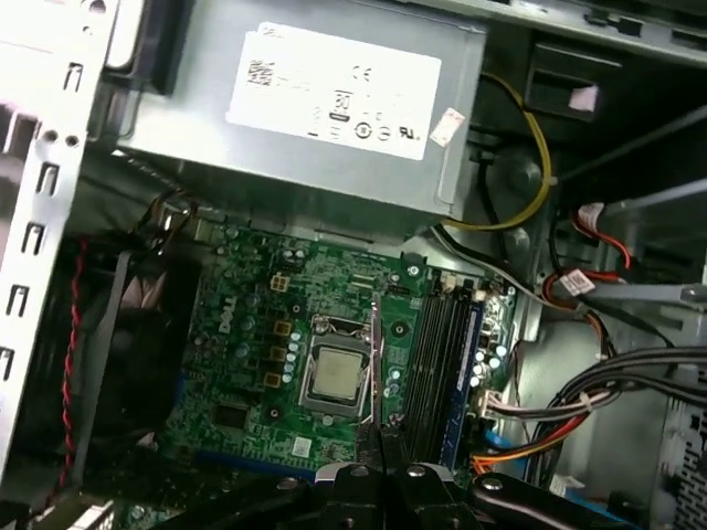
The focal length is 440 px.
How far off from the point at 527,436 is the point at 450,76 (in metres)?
0.239

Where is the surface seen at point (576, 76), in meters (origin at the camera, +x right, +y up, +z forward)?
(0.093, 0.081, 0.180)

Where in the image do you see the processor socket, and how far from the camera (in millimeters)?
(334, 373), 305 millimeters

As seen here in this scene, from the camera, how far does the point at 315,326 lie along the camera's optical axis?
31.0 cm

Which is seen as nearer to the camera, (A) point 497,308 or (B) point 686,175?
(B) point 686,175

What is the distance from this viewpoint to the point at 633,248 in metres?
0.328

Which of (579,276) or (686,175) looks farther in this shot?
(579,276)

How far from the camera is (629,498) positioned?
1.000ft

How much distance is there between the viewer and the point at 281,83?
172mm

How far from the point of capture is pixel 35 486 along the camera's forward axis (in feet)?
0.555

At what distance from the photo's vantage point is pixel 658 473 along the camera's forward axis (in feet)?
1.103

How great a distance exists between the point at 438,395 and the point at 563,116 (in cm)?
20.1

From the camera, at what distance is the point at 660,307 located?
27.7cm

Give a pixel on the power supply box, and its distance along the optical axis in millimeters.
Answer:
[331, 99], 173 millimeters

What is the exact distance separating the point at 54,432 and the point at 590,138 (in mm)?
338

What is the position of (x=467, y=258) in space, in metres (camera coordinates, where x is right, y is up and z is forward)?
(0.082, 0.009, 0.312)

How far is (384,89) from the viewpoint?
0.570 feet

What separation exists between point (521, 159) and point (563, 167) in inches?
1.22

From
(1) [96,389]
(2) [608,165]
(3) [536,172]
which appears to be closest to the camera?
(1) [96,389]
